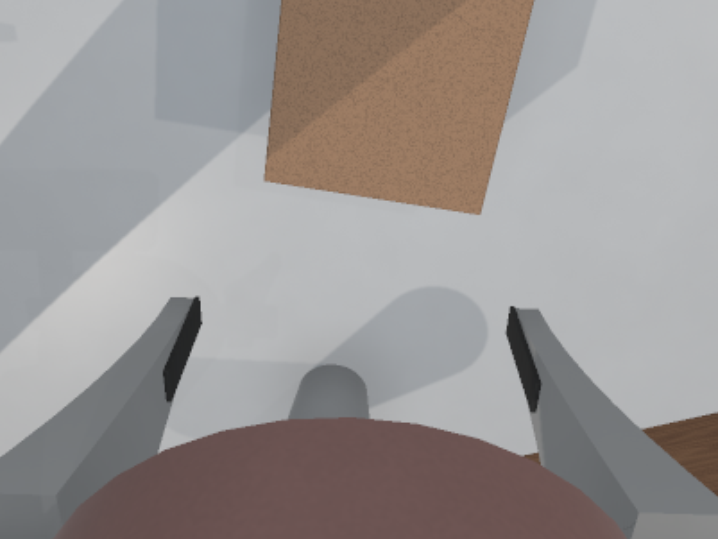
Seen from the camera, the box at pixel (394, 65) lies at a depth of 11.2 in.
The distance from the spot at (668, 308) to the box at pixel (394, 65) is 10.3 in.
As the crow flies, the spot at (439, 274) to the spot at (484, 213) is 1.9 in.
